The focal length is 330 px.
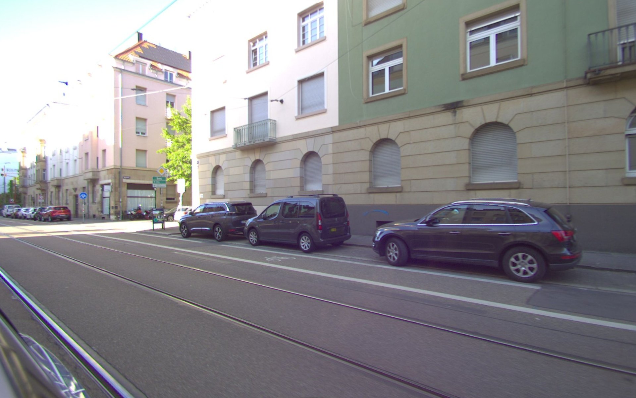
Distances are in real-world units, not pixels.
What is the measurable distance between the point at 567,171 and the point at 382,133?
6.12m

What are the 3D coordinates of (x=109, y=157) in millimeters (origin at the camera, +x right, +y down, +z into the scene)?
(-20425, -3970, 33221)

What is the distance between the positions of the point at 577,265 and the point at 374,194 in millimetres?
7693

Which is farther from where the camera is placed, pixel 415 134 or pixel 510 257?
pixel 415 134

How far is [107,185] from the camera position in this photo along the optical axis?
32841mm

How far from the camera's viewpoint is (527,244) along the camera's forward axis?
659 cm

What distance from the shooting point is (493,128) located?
10866mm

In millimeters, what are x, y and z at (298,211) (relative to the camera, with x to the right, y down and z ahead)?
(-480, 423, 10784)

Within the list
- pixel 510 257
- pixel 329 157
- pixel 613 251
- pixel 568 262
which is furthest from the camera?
pixel 329 157

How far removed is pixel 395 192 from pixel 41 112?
67824 mm

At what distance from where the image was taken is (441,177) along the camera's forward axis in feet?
38.2

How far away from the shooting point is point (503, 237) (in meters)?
6.77

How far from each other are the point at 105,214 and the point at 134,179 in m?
5.03

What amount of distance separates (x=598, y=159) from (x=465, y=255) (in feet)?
16.9

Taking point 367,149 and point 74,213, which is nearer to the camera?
point 367,149

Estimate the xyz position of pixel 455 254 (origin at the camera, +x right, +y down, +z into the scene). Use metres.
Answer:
(3.24, 1.26, 7.52)

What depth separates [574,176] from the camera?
363 inches

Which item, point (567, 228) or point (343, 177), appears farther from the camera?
point (343, 177)

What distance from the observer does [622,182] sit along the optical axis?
8601mm

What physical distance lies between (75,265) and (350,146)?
406 inches

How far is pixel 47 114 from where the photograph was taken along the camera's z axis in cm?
5150

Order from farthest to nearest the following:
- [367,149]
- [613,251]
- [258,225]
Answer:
[367,149]
[258,225]
[613,251]

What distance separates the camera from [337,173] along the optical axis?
1461 cm
